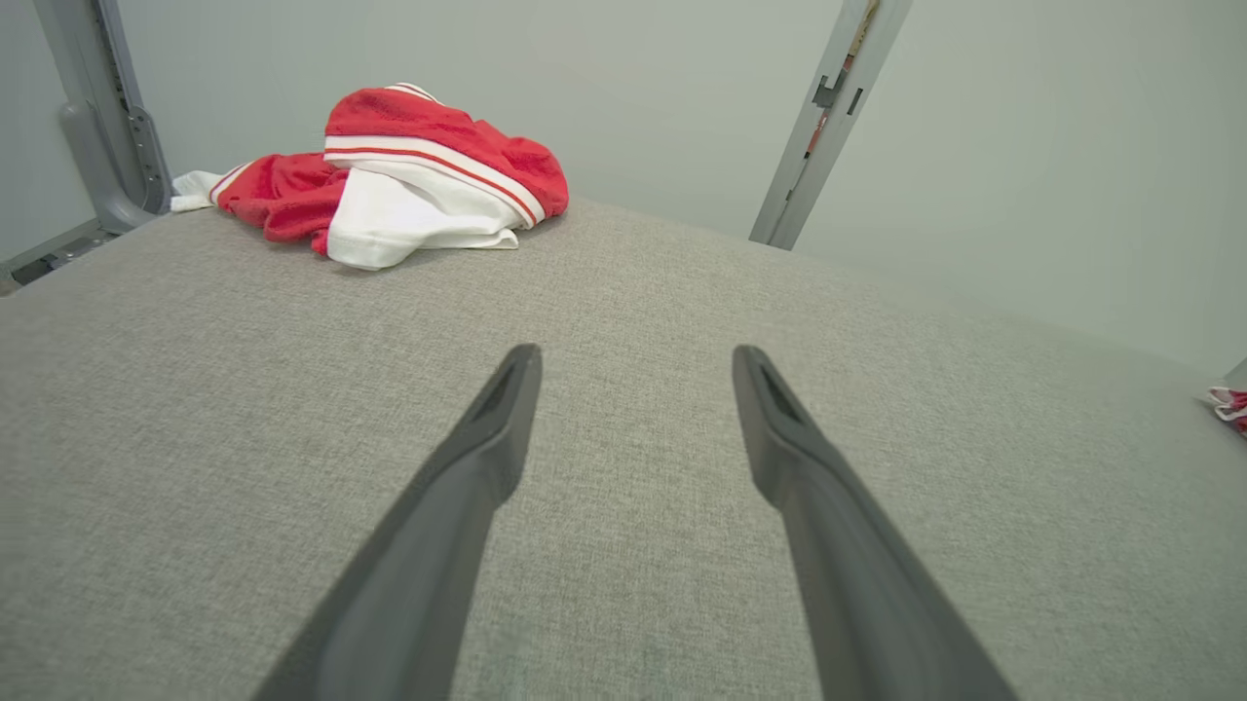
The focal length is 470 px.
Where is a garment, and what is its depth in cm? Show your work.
Location: (422, 181)
Edge pixels: (173, 210), (548, 151)
Apparent size = √((548 − 173)² + (210 − 151)²) = 380 px
Real size ≈ 26.8 cm
Depth = focal length × real size ÷ apparent size = 470 × 26.8 ÷ 380 = 33.1 cm
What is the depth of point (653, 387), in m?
0.250
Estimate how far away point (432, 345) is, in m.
0.241
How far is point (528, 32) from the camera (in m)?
0.620
